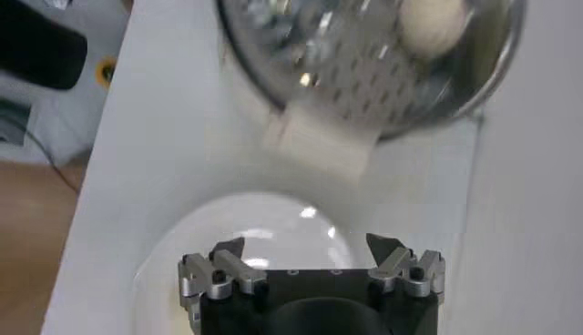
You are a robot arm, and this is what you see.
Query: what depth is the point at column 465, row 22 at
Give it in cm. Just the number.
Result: 31.9
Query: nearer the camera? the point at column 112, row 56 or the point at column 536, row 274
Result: point at column 536, row 274
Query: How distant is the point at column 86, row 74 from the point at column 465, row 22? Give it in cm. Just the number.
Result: 91.5
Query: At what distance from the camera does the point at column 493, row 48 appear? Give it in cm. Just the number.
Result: 30.7
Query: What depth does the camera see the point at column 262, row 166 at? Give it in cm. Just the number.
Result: 44.2
